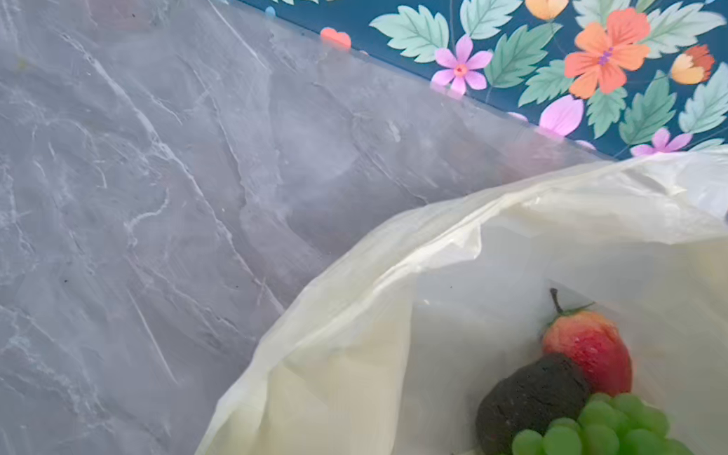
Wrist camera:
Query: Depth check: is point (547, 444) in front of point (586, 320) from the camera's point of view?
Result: yes
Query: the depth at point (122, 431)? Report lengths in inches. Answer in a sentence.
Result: From the lens, point (122, 431) is about 9.5 inches away.
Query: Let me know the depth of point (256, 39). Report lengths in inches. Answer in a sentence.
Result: Looking through the camera, point (256, 39) is about 18.0 inches away.
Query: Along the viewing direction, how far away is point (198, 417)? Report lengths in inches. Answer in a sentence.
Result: The scene depth at point (198, 417) is 10.0 inches.
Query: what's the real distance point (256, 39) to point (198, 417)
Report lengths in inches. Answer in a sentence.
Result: The segment joining point (256, 39) and point (198, 417) has a length of 12.8 inches.
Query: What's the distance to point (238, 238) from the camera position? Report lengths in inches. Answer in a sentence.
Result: Seen from the camera, point (238, 238) lies at a depth of 13.0 inches.
